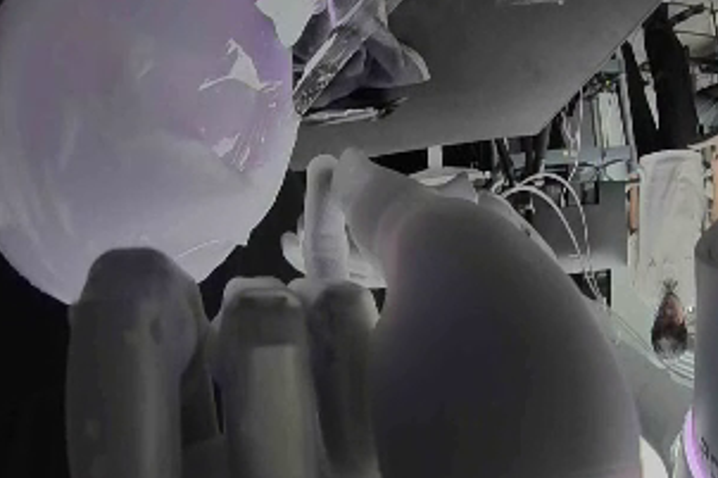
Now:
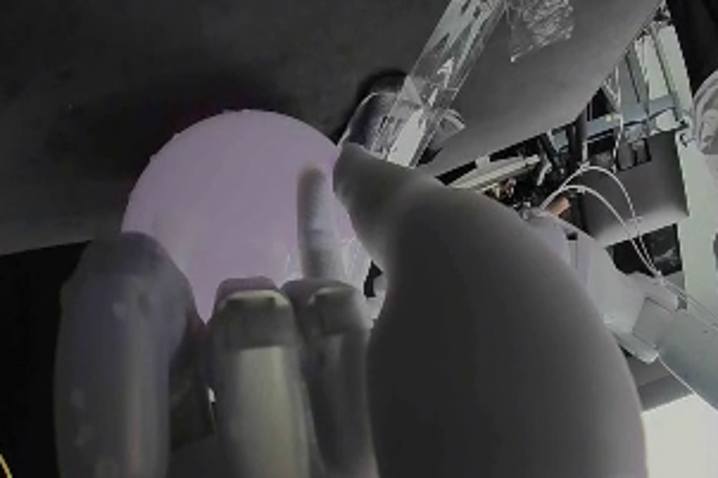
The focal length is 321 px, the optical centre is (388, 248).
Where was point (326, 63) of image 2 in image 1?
out of view
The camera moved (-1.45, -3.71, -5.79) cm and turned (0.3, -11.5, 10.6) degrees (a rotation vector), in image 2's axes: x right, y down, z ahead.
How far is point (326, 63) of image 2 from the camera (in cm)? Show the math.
Match in image 1: out of view, so can't triangulate
Depth ≈ 19.0 cm
